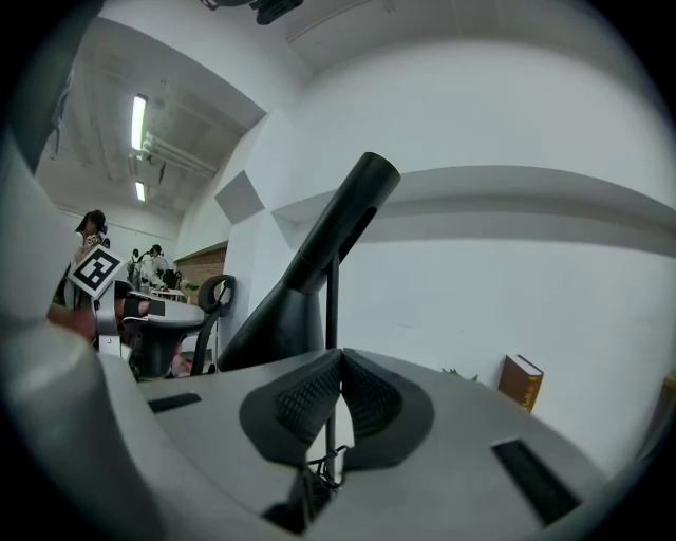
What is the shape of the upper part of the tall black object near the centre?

The upper part is cylindrical, resembling a tilted tube.

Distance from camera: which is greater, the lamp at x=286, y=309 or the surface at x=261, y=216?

the surface at x=261, y=216

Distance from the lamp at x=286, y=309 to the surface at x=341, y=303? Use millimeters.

465 millimetres

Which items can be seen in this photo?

The photo shows a black cylindrical object on a stand, a brown book, a black-and-white square marker, an office chair, ceiling lights and people in the background.

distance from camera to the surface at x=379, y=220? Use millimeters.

576 millimetres

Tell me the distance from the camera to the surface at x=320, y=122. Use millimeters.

614 millimetres

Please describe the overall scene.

This is a wide-angle indoor view of a room with white walls, with dark gripper fingers in the foreground above a pale surface. A black object with a tubular upper part stands near the centre, and a brown book is upright to the right. On the left, the room opens into a further area with people, furniture and lit ceiling fixtures.

